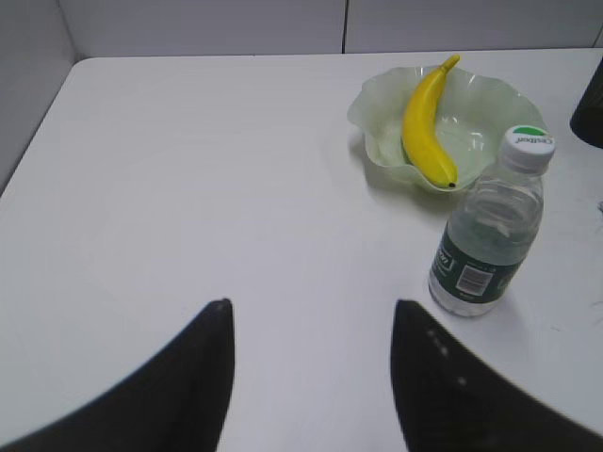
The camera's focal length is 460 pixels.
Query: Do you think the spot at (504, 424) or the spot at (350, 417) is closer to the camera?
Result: The spot at (504, 424)
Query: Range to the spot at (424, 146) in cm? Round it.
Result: 49 cm
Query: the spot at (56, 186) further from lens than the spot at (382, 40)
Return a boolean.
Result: False
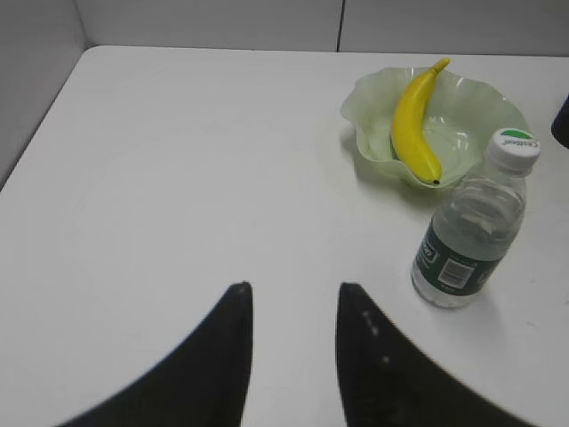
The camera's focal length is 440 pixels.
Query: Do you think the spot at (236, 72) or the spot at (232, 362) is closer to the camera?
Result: The spot at (232, 362)
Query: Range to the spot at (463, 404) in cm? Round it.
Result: 7 cm
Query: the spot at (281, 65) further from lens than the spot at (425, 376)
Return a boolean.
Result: True
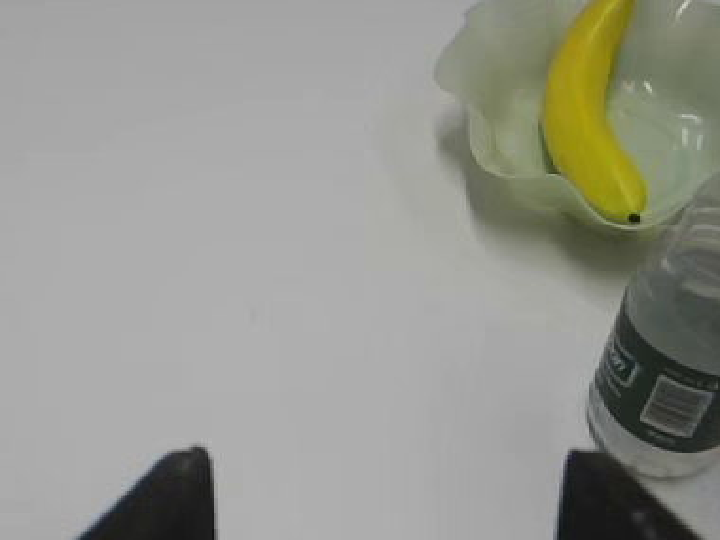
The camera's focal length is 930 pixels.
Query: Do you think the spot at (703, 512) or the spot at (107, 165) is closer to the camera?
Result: The spot at (703, 512)
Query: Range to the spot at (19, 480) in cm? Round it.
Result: 39 cm
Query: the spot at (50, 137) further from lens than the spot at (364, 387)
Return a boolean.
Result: True
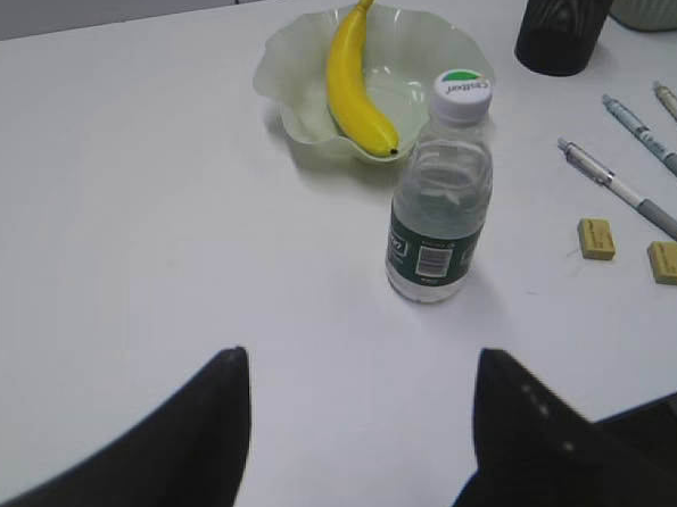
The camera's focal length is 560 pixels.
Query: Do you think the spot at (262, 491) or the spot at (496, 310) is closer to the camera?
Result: The spot at (262, 491)
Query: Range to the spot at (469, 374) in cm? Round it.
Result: 38 cm
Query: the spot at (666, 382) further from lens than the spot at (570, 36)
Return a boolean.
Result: False
